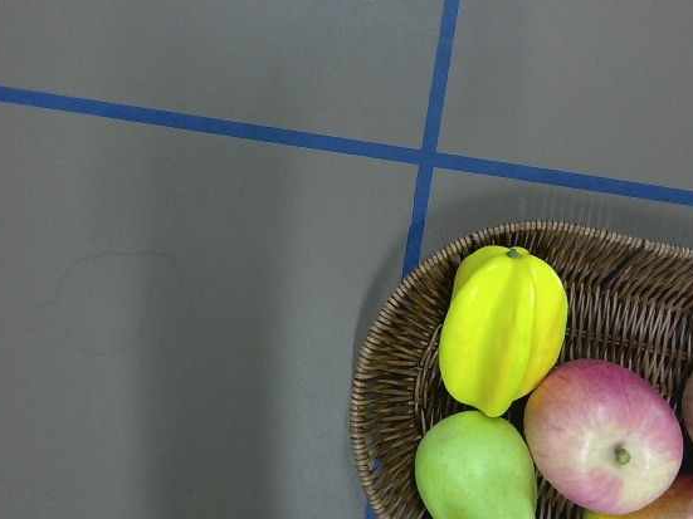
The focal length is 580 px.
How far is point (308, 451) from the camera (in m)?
0.389
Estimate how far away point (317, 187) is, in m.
0.389
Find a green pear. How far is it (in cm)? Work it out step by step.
Location: (473, 474)
Opposite edges: (415, 464), (532, 464)
Size in the image = 532 - 415 = 117 px
Physical size ≈ 6.9 cm
Distance = focal length × physical size / size in the image = 580 × 6.9 / 117 = 34.2 cm
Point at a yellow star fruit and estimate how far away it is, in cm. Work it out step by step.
Location: (503, 323)
Opposite edges: (482, 411), (525, 250)
Size in the image = √((525 - 482)² + (411 - 250)²) = 167 px
Physical size ≈ 10.0 cm
Distance = focal length × physical size / size in the image = 580 × 10.0 / 167 = 34.7 cm
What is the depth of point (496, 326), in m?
0.318
